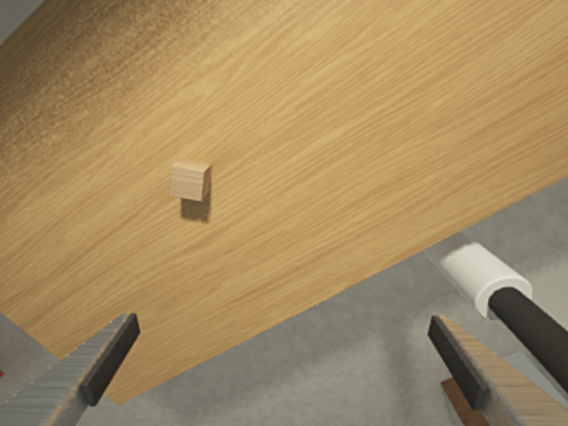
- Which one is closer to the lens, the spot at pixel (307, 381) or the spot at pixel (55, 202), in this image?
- The spot at pixel (55, 202)
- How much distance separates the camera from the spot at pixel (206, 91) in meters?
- Roughly 0.39 m
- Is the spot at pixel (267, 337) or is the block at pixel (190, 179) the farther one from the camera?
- The spot at pixel (267, 337)
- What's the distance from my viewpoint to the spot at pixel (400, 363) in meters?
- Roughly 1.75 m
